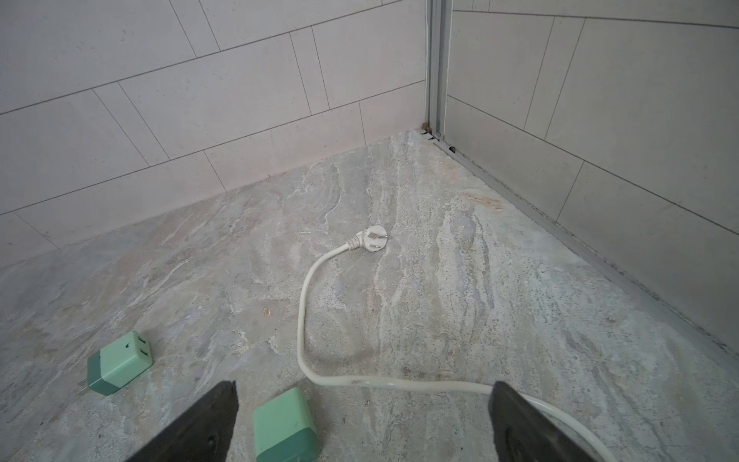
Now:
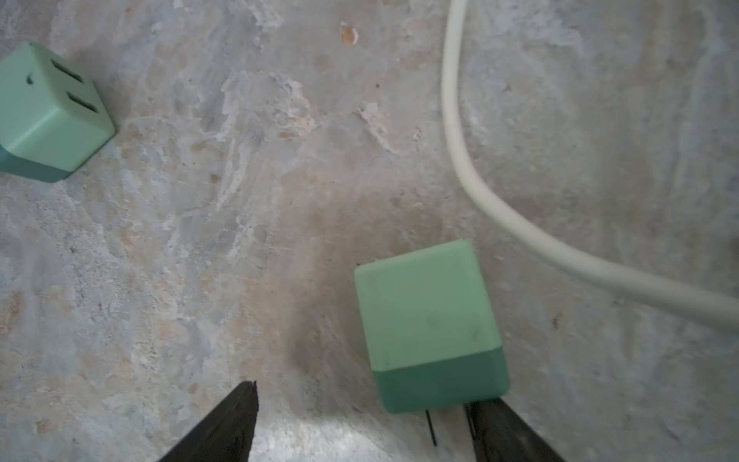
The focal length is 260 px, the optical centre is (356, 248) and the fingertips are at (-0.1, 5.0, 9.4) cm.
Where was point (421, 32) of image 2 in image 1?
[293, 309]
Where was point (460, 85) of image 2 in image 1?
[305, 325]
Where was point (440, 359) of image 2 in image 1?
[280, 438]
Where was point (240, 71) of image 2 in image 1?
[220, 330]
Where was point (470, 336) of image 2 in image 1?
[291, 422]
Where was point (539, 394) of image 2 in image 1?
[339, 460]
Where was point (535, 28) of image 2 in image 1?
[331, 304]
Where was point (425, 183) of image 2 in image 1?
[291, 365]
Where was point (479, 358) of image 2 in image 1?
[296, 435]
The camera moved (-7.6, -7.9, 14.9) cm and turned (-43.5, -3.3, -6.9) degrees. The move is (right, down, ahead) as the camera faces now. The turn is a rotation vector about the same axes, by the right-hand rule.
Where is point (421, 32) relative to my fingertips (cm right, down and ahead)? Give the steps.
In image 1: (293, 309)
Lens distortion: small
With the camera's turn undone = (293, 309) rotated by (43.5, 3.3, 6.9) degrees = (308, 88)
Parallax in x = 308 - 421 = -113 px
Pixels from centre = 308 - 356 = -48 px
Depth = (focal length * move right - pixels from centre * move ahead) / parallax = (260 * (-7.6) - (-48) * 14.9) / (-113) = (-1976 - (-715.2)) / (-113) = -1260.8 / (-113) = 11.2 cm
Right of the camera ≈ 2.8 cm
Down from the camera ≈ -8.7 cm
From the fingertips = (right, down, depth) - fingertips = (2.8, -8.7, 11.2) - (-0.1, 5.0, 9.4) = (2.9, -13.7, 1.8) cm
If I closed now, would that point be between the fingertips? no
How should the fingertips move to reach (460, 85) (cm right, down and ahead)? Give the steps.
In image 1: (305, 325)
Lens distortion: small
With the camera's turn undone = (305, 325) rotated by (43.5, 3.3, 6.9) degrees = (321, 109)
Parallax in x = 321 - 460 = -139 px
Pixels from centre = 321 - 356 = -35 px
Depth = (focal length * move right - pixels from centre * move ahead) / parallax = (260 * (-7.6) - (-35) * 14.9) / (-139) = (-1976 - (-521.5)) / (-139) = -1454.5 / (-139) = 10.5 cm
Right of the camera ≈ 4.2 cm
Down from the camera ≈ -6.2 cm
From the fingertips = (right, down, depth) - fingertips = (4.2, -6.2, 10.5) - (-0.1, 5.0, 9.4) = (4.3, -11.2, 1.1) cm
If I closed now, would that point be between the fingertips? no
